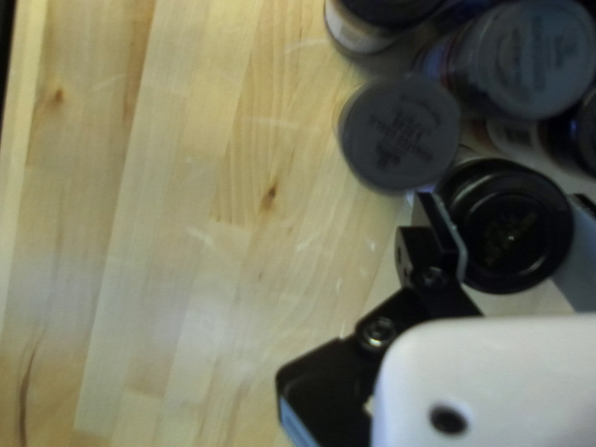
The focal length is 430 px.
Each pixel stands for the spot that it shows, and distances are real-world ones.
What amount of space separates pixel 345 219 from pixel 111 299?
0.16 m

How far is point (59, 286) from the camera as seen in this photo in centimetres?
29.6

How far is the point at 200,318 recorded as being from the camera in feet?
0.98

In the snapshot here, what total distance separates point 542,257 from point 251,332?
0.661 feet

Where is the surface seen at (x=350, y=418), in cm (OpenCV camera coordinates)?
(1.1, 4.1, 9.1)

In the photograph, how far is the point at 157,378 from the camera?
0.31 m

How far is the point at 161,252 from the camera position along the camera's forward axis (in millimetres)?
286

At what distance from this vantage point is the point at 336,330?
29.8cm

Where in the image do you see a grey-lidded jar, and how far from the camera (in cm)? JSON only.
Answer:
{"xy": [400, 133], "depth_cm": 14.9}

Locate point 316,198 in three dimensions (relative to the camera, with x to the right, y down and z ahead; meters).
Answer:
(0.012, -0.016, 0.272)

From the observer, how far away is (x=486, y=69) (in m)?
0.14

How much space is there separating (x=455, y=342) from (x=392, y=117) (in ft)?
0.28

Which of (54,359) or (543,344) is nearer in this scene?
(543,344)

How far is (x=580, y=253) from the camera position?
0.13 metres

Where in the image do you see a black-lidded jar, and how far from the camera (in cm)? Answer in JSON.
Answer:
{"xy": [506, 227], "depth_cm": 14.9}

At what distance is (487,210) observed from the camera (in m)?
0.15

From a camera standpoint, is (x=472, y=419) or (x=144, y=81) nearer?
(x=472, y=419)

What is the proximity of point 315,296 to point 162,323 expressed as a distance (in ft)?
0.34
